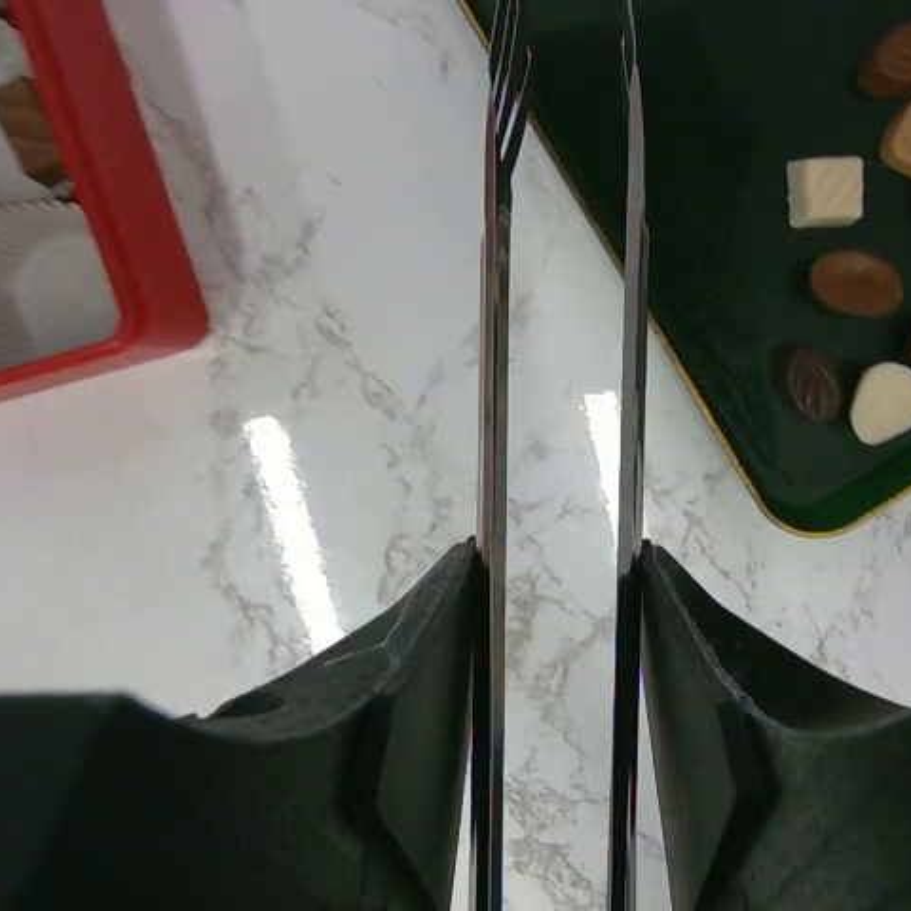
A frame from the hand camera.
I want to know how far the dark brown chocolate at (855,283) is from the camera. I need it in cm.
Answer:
29.9 centimeters
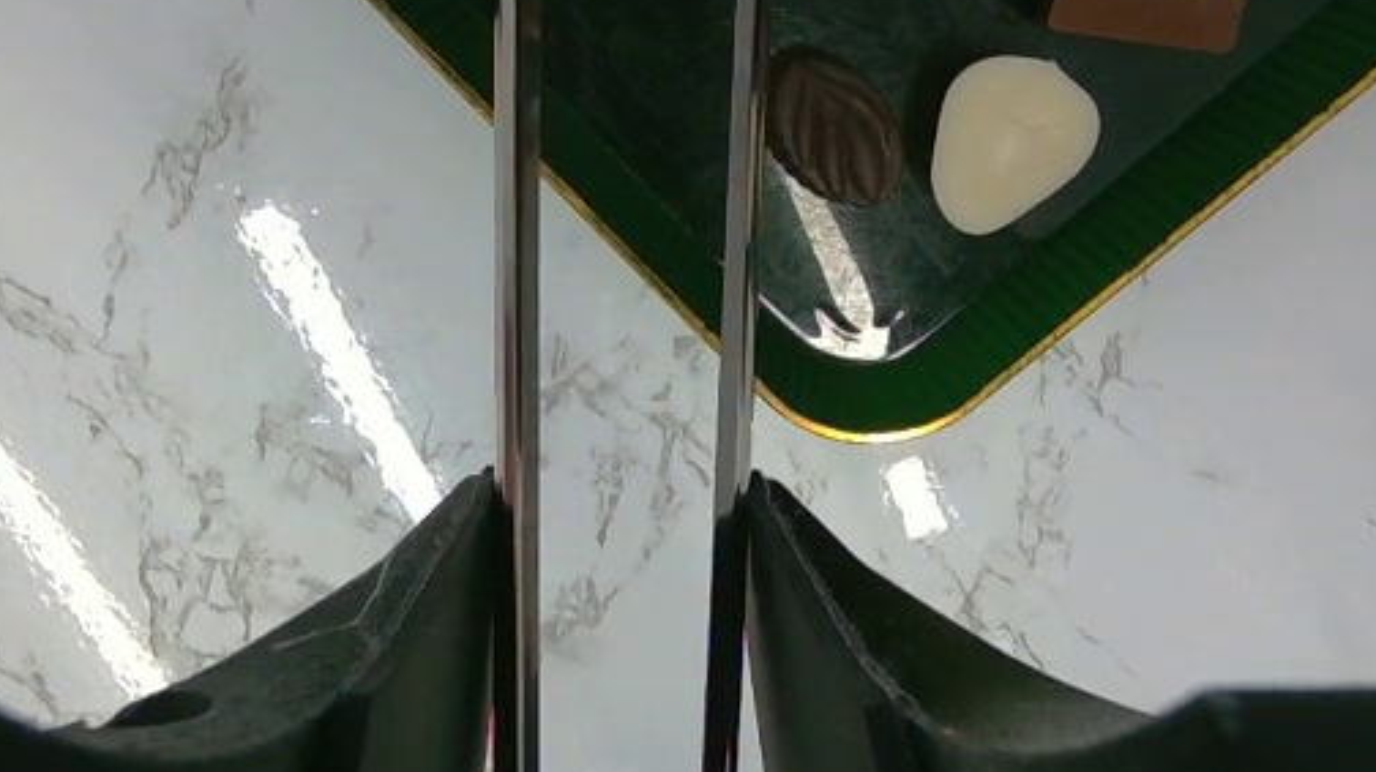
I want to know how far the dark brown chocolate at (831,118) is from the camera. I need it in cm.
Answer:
20.7 centimeters
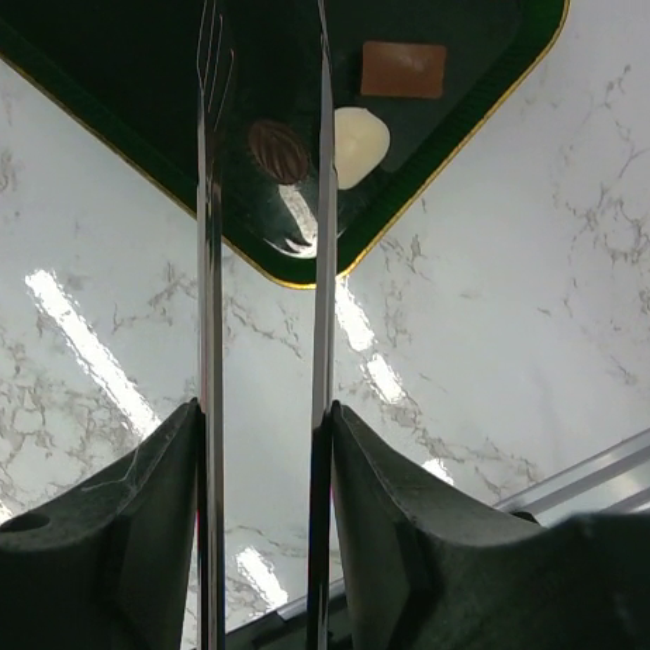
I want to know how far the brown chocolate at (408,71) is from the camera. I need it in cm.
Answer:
23.5 centimeters
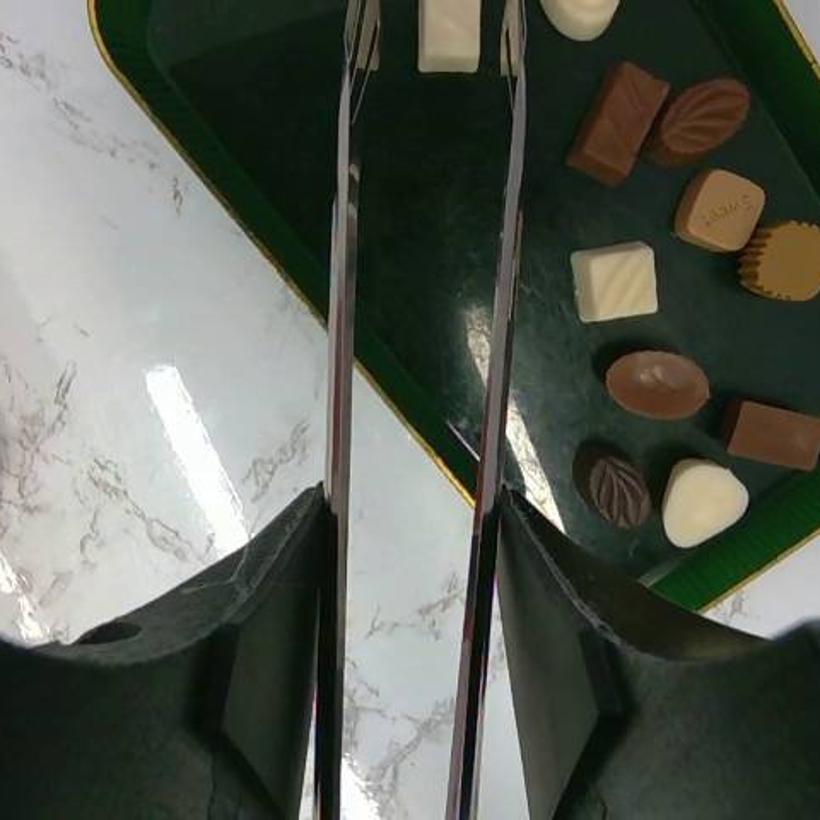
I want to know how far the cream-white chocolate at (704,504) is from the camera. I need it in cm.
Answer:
25.4 centimeters
